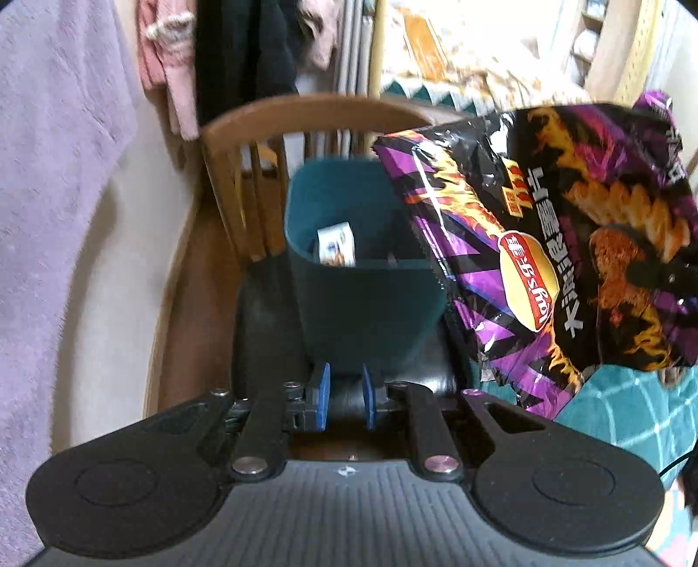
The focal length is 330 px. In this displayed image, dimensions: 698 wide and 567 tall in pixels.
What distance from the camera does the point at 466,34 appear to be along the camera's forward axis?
1.266 m

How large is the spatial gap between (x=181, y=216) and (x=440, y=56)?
1.472 meters

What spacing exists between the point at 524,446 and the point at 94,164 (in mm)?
613

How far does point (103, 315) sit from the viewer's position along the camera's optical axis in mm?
629

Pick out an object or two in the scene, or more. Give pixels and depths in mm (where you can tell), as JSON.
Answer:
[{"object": "wooden chair", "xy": [306, 113], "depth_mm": 564}, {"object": "small white wrapper", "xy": [336, 244]}, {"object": "dark padded seat", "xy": [266, 332], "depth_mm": 561}, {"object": "teal bin", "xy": [367, 314]}]

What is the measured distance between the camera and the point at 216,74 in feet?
2.782

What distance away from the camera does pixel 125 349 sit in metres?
0.725

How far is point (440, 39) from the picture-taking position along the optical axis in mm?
1289

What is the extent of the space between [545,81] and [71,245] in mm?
2148

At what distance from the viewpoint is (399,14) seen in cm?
128.7

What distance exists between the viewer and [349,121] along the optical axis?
594mm

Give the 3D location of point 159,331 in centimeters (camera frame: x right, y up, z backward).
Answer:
(-61.8, -13.5, -95.0)

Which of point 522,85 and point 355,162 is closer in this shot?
point 355,162

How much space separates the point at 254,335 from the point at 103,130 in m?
0.469

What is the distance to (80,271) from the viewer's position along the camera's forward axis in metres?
0.542

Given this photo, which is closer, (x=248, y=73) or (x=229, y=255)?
(x=248, y=73)

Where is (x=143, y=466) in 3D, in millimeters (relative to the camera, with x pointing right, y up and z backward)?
(-42, -37, -51)
